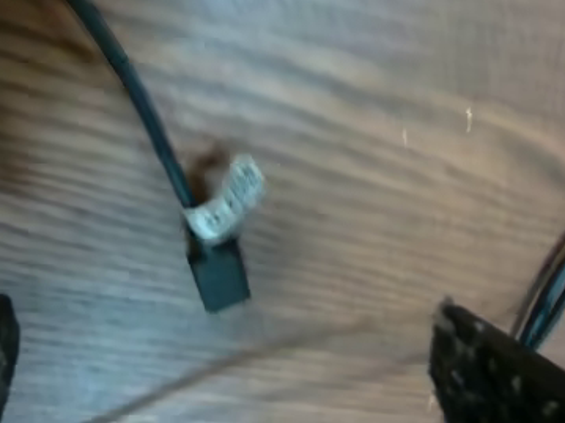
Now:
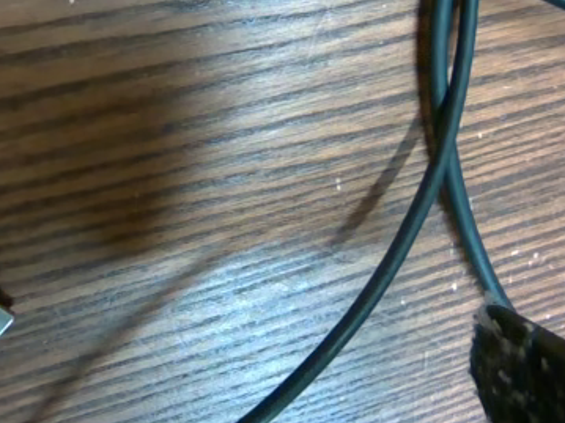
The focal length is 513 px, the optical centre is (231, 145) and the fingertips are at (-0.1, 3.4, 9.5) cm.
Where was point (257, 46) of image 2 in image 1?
[472, 214]
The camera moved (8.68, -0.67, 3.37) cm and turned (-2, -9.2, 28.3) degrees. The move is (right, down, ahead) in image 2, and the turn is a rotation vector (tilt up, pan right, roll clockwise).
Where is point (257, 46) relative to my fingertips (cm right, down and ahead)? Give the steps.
Same point in image 1: (472, 214)
Lens distortion: small
With the camera's turn undone = (472, 214) rotated by (2, 9.2, -28.3) degrees = (579, 47)
Parallax in x = 579 - 257 = 322 px
Pixels from centre = 579 - 231 = 348 px
Depth = (focal length * move right - pixels from centre * move ahead) / parallax = (513 * 8.68 - 348 * 3.37) / 322 = (4452.84 - 1172.76) / 322 = 3280.08 / 322 = 10.2 cm
Right of the camera = (x - centre x) * depth / focal length = (257 - 231) * 10.2 / 513 = 0.5 cm
Down from the camera = (y - centre y) * depth / focal length = (46 - 145) * 10.2 / 513 = -2.0 cm
Offset = (right, down, depth) - fingertips = (0.5, -2.0, 10.2) - (-0.1, 3.4, 9.5) = (0.6, -5.4, 0.7) cm
Between the fingers? no
